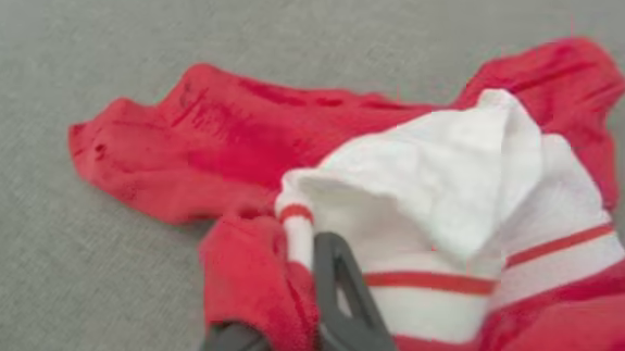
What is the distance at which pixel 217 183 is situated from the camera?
0.241 m

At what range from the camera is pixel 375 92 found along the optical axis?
0.938 feet

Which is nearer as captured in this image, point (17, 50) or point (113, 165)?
point (113, 165)

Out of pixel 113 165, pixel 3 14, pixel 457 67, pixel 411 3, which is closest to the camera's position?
pixel 113 165

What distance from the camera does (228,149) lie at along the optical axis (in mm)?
258

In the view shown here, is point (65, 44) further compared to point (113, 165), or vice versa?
point (65, 44)

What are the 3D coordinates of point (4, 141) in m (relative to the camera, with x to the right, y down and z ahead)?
(-0.177, -0.020, 0.298)

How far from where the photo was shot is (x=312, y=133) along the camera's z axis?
0.247 metres

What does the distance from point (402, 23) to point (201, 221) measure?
0.171 m

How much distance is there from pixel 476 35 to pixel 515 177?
6.84 inches

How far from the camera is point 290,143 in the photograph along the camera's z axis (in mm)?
249

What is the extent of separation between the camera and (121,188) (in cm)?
24.7

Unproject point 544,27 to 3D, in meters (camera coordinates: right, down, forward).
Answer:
(0.130, -0.083, 0.310)

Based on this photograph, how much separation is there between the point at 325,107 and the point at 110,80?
14.2 cm

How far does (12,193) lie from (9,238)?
2.8 cm

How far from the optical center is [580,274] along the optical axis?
164 millimetres

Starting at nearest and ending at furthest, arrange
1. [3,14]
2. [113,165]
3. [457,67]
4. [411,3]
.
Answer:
[113,165], [457,67], [411,3], [3,14]

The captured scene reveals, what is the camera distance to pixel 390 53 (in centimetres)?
30.6

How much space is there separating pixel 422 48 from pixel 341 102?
6.9 centimetres

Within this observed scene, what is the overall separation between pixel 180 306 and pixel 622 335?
162 millimetres

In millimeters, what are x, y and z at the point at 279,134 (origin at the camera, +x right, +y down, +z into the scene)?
(-16, -20, 252)

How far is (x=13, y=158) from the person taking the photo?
28.9cm
